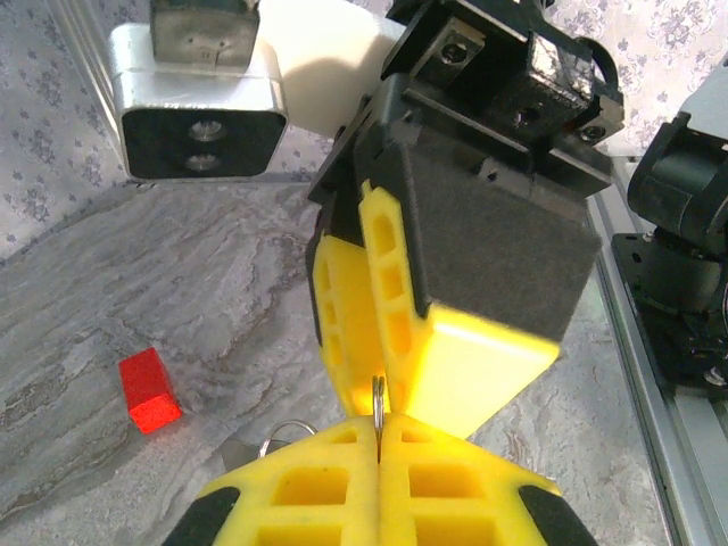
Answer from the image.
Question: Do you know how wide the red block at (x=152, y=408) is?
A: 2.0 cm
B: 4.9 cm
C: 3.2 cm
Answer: C: 3.2 cm

